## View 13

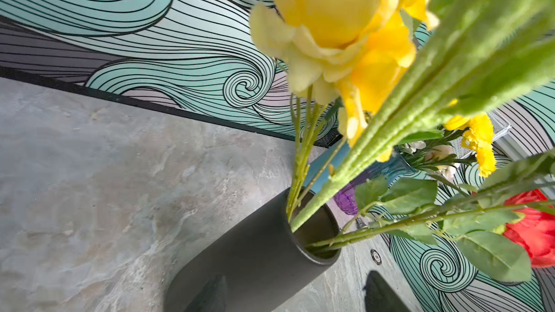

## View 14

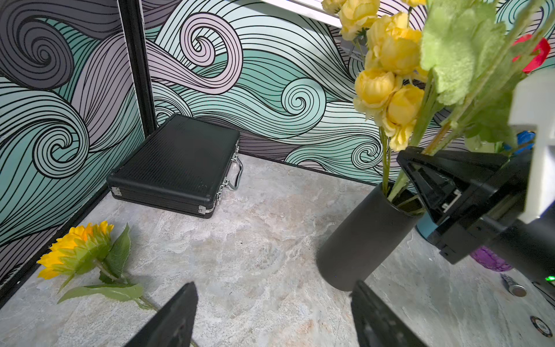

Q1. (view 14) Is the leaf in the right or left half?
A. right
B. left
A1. B

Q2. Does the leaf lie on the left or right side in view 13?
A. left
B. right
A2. B

